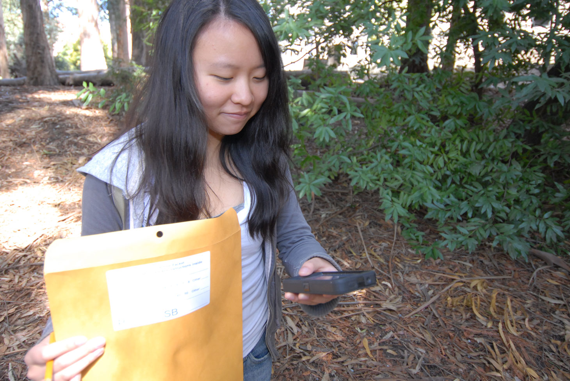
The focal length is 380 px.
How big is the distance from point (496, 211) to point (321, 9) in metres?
2.07

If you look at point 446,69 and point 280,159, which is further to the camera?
point 446,69

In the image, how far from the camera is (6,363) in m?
2.21

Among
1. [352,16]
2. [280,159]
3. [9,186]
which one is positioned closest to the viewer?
[280,159]

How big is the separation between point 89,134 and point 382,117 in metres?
3.63

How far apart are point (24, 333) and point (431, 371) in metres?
2.58

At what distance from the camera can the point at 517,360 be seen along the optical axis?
7.76 feet

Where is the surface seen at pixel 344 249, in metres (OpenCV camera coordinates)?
(0.53, 0.53, 3.39)

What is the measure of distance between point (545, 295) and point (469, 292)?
1.92ft

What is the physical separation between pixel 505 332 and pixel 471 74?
242 cm

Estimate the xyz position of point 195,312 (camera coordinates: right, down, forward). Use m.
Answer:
(-0.20, 0.27, 0.86)

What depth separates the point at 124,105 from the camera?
15.3ft

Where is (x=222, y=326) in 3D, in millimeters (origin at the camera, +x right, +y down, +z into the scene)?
(-158, 345, 963)

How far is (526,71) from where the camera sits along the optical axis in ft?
10.5

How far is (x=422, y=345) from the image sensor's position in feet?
8.18

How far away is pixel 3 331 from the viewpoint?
2.43 meters

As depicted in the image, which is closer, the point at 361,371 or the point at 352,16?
the point at 361,371

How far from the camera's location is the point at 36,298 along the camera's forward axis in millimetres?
2715

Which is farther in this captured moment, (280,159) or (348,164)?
(348,164)

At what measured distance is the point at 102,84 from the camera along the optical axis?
6.75 meters

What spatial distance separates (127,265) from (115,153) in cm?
40

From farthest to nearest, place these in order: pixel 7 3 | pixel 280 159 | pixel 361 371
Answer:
pixel 7 3 > pixel 361 371 > pixel 280 159

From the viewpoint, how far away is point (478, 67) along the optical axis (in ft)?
12.9
